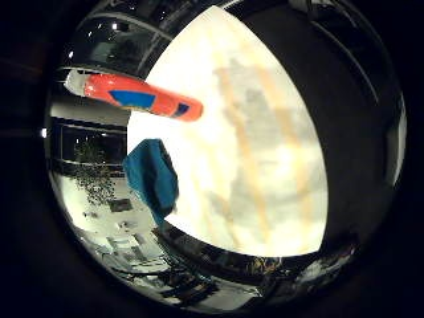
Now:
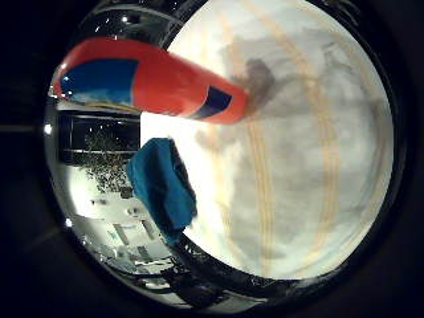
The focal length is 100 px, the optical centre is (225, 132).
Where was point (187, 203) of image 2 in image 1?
[171, 181]
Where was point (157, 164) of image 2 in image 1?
[149, 157]
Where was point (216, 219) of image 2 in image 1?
[191, 189]
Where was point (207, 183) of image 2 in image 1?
[183, 162]
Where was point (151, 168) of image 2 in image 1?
[145, 160]
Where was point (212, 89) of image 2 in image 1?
[179, 102]
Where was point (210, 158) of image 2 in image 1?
[184, 144]
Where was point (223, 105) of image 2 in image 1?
[185, 109]
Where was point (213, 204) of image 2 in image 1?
[188, 176]
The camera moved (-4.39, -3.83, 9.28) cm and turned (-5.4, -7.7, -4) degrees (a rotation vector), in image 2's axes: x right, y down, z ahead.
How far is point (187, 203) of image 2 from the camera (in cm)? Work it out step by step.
In image 1: (171, 181)
Lens distortion: too large to triangulate
Depth by eye ~ 15.5 cm
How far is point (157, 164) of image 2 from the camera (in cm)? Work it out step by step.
In image 1: (149, 157)
Lens distortion: too large to triangulate
Depth by eye ~ 19.4 cm
